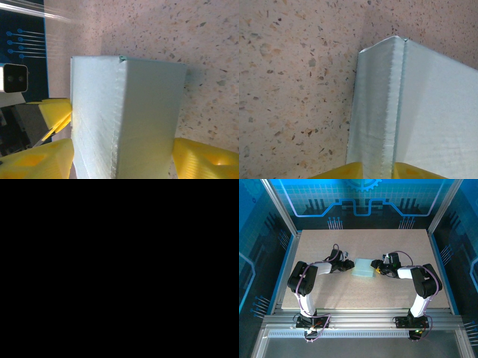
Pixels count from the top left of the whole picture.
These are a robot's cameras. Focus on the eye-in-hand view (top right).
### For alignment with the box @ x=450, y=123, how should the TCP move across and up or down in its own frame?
Right: 50 millimetres, up: 4 millimetres.

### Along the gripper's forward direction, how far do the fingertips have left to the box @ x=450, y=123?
39 millimetres.

